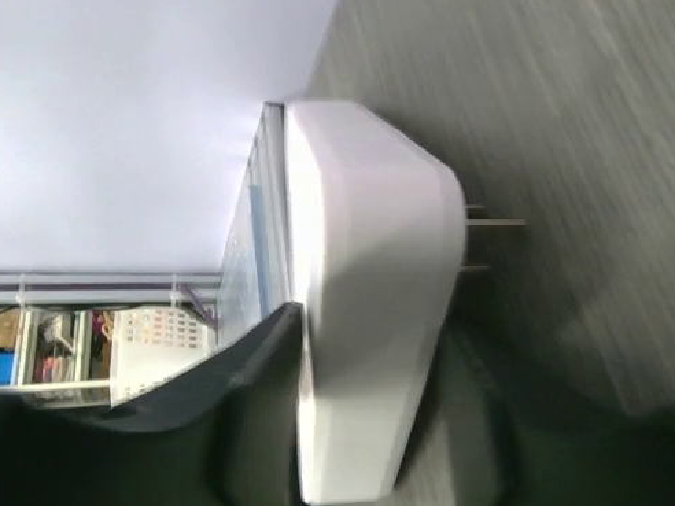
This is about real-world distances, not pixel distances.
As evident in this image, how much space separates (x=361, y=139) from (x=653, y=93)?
73 mm

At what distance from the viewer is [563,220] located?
10.9 centimetres

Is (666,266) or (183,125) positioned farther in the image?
(183,125)

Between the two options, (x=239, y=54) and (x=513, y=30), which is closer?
(x=513, y=30)

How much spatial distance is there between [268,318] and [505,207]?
0.062m

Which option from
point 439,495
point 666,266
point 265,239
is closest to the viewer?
point 666,266

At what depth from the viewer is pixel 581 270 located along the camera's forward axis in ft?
0.340

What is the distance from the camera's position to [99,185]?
1.562ft

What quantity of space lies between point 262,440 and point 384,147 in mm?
77

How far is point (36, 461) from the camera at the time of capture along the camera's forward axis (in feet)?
0.123

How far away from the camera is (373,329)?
124 millimetres

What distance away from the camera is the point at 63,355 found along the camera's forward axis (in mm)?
2440

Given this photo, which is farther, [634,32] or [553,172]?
[553,172]

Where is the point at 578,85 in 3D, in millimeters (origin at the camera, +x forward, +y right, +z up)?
(105, 49, 34)

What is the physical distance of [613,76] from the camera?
0.096 metres

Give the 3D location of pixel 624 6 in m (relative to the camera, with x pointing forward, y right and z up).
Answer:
(0.094, 0.053, 0.045)

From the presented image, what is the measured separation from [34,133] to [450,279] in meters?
0.393

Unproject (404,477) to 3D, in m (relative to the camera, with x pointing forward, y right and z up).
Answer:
(0.182, 0.023, -0.077)

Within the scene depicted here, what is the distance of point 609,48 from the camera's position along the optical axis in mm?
97

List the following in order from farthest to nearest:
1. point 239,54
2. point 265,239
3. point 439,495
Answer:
point 265,239
point 239,54
point 439,495

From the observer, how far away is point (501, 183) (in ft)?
0.425

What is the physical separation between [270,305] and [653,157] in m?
0.325

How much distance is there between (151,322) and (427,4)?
56.1 centimetres
